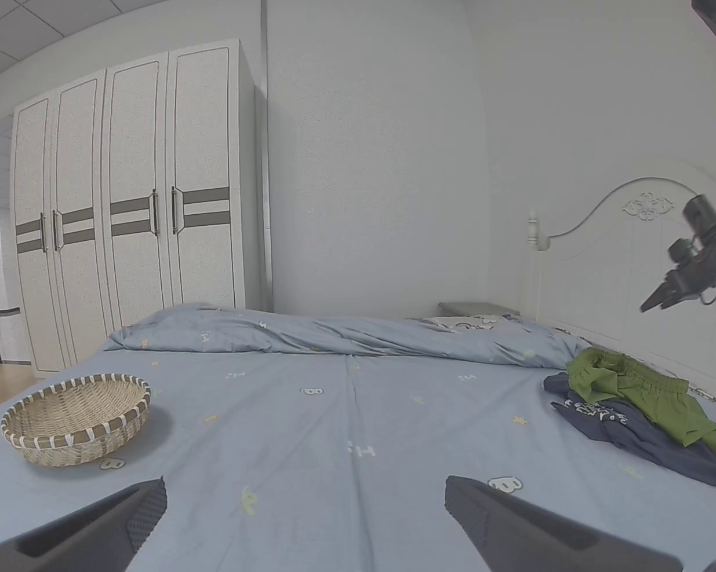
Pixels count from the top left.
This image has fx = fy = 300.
> depth from camera for the point at (204, 489)
I need it in feet.
1.0 feet.
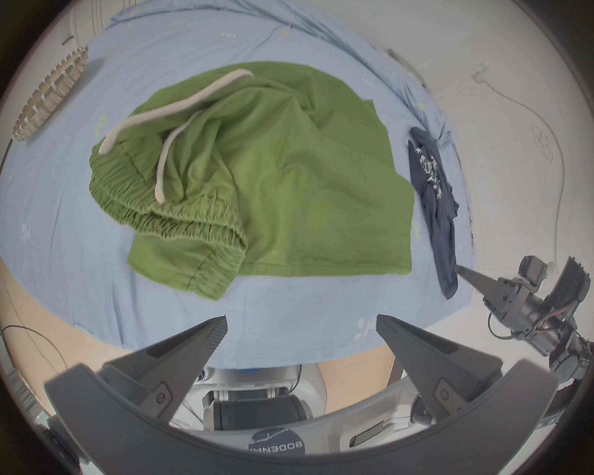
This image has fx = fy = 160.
> depth from camera for the point at (345, 308)
I need it in feet.
0.7 feet.
